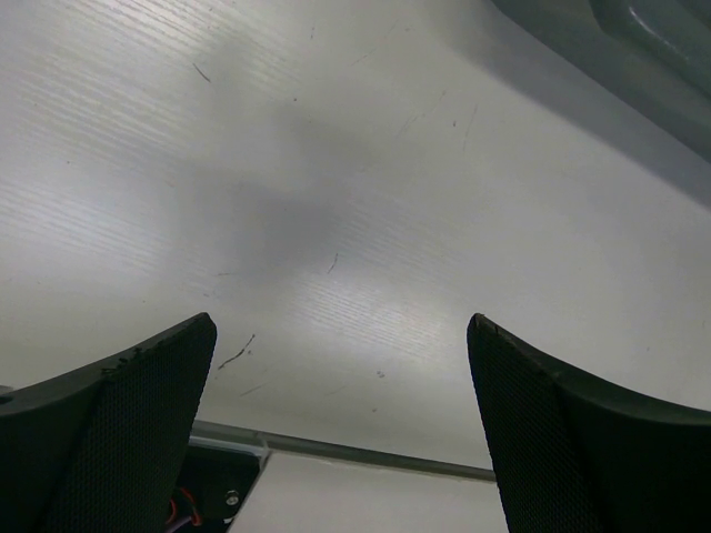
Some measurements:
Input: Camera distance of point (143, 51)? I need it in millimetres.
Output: I'd estimate 235 mm.
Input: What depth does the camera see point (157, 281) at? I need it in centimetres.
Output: Around 29.1 cm.
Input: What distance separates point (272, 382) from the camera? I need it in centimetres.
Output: Somewhere near 35.1 cm.
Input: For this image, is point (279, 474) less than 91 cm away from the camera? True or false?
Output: True
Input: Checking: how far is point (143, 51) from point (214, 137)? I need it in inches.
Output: Approximately 2.2 in.
